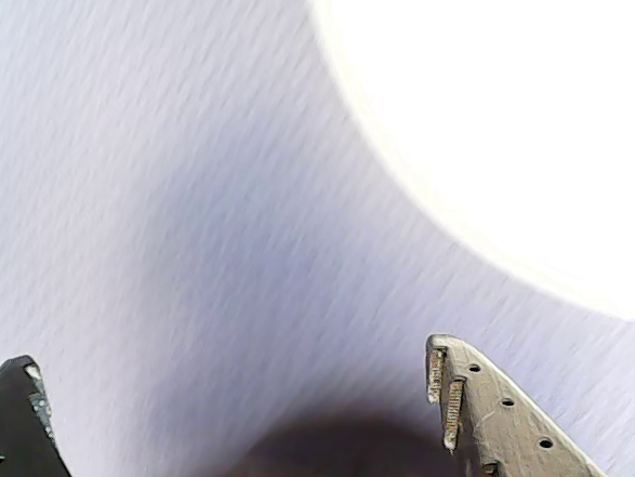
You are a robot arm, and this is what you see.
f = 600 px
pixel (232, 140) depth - 8.2 inches.
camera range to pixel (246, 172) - 8.2 inches.
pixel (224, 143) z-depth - 8.2 inches.
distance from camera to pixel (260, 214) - 8.3 inches.
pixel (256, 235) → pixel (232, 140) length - 1.4 inches.
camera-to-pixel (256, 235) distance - 8.4 inches.
